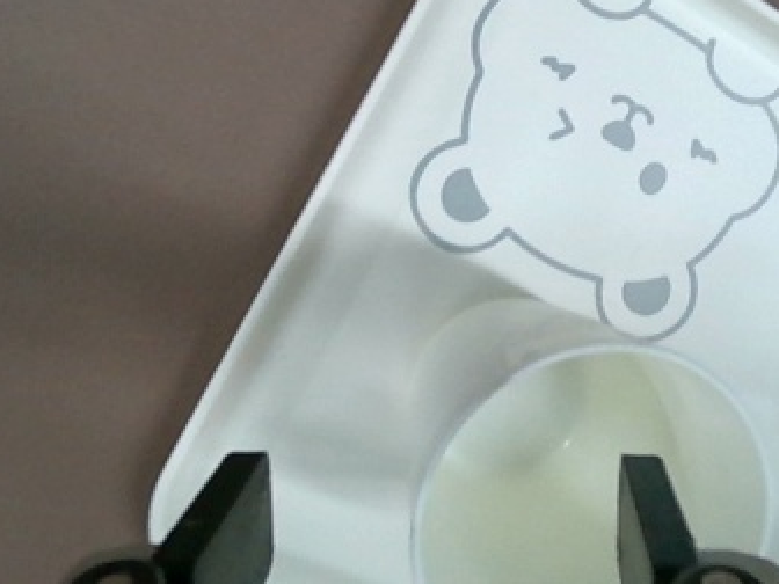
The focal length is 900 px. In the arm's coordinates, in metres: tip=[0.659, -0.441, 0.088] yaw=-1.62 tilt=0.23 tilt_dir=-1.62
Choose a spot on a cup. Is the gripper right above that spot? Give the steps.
Cup: at (494, 383)
Spot straight below the gripper: (428, 489)
Offset right in the picture ~ 0.014 m
Offset up in the picture ~ 0.020 m
Picture right, in the arm's axes = (cos(yaw), sin(yaw)) = (cos(-1.62), sin(-1.62)) = (-0.049, -0.999)
Picture up, in the arm's axes = (-sin(yaw), cos(yaw)) = (0.999, -0.049)
Move = offset right * picture right + offset up * picture up = 0.014 * (-0.049, -0.999) + 0.020 * (0.999, -0.049) = (0.019, -0.015) m
Target = tip + move = (0.659, -0.441) + (0.019, -0.015) = (0.678, -0.456) m
Distance to move = sqrt(0.019**2 + (-0.015)**2) = 0.024 m
Lined up (within 0.02 m)? 0.024 >= 0.02, so no
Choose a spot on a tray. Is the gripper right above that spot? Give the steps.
Tray: at (592, 130)
Spot straight below the gripper: (428, 489)
Offset right in the picture ~ 0.059 m
Offset up in the picture ~ 0.069 m
Picture right, in the arm's axes = (cos(yaw), sin(yaw)) = (cos(-1.62), sin(-1.62)) = (-0.049, -0.999)
Picture up, in the arm's axes = (-sin(yaw), cos(yaw)) = (0.999, -0.049)
Move = offset right * picture right + offset up * picture up = 0.059 * (-0.049, -0.999) + 0.069 * (0.999, -0.049) = (0.066, -0.062) m
Target = tip + move = (0.659, -0.441) + (0.066, -0.062) = (0.725, -0.503) m
Distance to move = sqrt(0.066**2 + (-0.062)**2) = 0.091 m
Lined up (within 0.02 m)? 0.091 >= 0.02, so no
